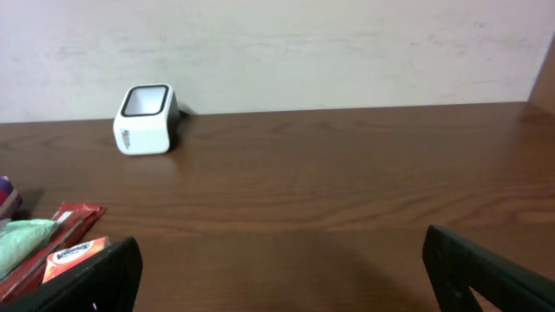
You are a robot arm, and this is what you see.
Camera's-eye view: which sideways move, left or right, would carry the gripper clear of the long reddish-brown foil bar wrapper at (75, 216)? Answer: right
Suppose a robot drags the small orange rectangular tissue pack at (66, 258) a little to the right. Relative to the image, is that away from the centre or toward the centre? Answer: toward the centre
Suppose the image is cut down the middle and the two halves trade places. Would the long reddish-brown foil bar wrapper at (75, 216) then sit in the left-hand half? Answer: no
